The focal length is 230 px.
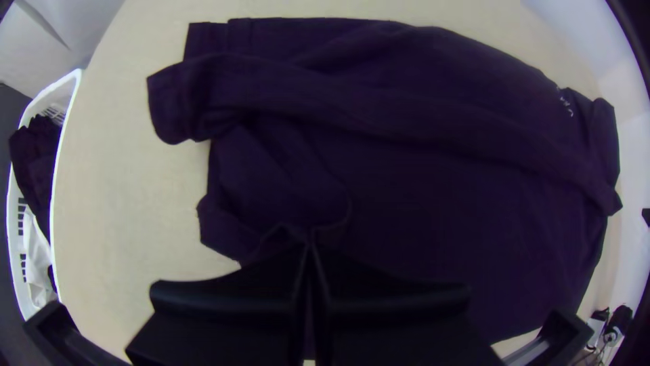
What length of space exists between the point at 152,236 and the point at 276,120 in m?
0.136

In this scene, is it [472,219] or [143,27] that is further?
[143,27]

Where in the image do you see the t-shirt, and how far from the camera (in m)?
[420,184], 0.150 m

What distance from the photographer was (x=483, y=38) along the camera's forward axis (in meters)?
0.178

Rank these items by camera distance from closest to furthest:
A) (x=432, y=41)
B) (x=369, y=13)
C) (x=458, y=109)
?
(x=458, y=109) < (x=432, y=41) < (x=369, y=13)

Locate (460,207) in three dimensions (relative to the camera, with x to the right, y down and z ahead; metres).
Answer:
(0.114, 0.015, 0.149)

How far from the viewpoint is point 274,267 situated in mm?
70

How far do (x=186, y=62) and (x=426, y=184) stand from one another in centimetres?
17.4

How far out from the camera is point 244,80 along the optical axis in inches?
4.85

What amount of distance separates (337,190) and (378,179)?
0.029 metres

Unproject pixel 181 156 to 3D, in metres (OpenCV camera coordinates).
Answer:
(-0.101, -0.024, 0.164)

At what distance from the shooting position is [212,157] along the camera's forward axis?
0.527 ft

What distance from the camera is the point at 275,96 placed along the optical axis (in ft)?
0.418

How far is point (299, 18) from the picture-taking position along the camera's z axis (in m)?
0.164

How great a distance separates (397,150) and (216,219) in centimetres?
12.7

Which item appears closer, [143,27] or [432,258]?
[432,258]

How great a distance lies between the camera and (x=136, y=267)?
15.3 cm

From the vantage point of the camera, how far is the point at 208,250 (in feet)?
0.508
